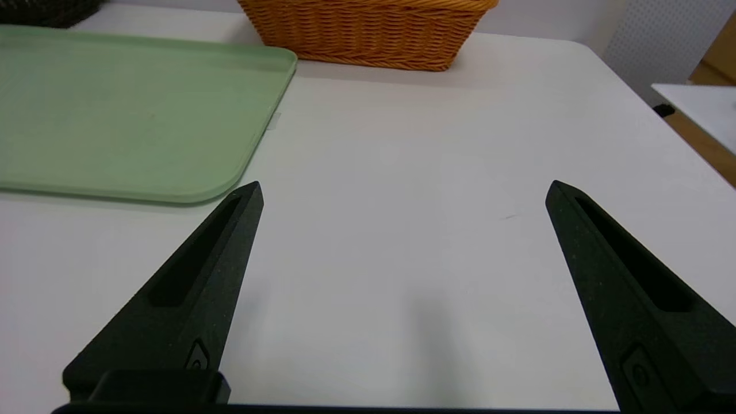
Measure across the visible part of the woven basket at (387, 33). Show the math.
Actual size ≈ 23.4 cm
Edge pixels: (260, 35), (468, 35)
Size in the image = 468 − 260 = 208 px
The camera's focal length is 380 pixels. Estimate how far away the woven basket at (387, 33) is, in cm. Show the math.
Depth = focal length × actual size ÷ size in the image = 380 × 23.4 ÷ 208 = 42.8 cm
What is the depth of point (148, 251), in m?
0.222
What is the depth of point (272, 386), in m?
0.169
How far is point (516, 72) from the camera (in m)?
0.467
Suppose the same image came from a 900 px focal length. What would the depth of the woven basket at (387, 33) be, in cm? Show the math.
Depth = focal length × actual size ÷ size in the image = 900 × 23.4 ÷ 208 = 101.2 cm
